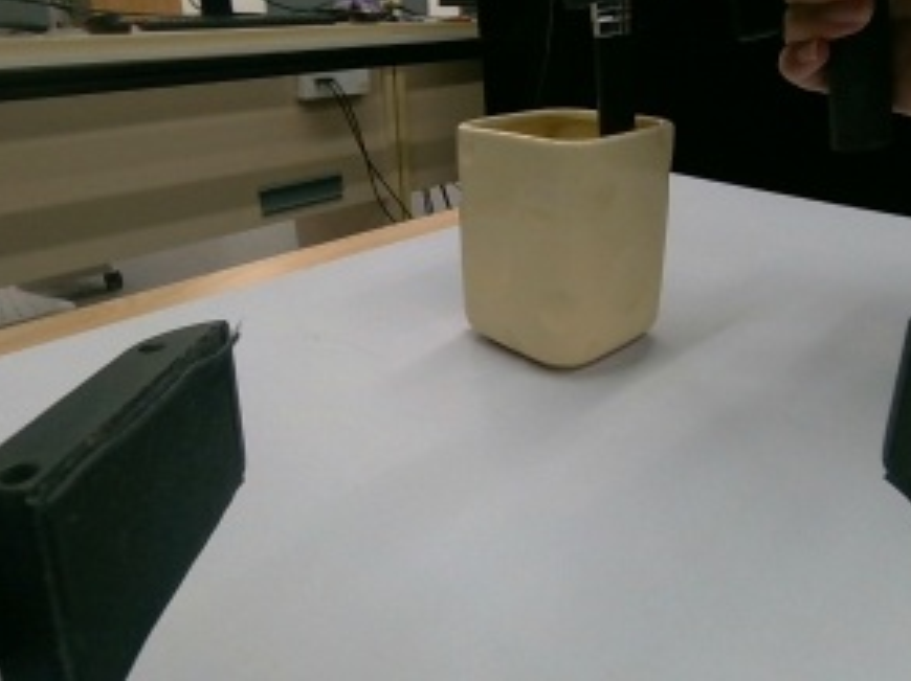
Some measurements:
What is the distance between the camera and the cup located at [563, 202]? 285 mm
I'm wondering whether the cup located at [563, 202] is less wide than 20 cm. yes
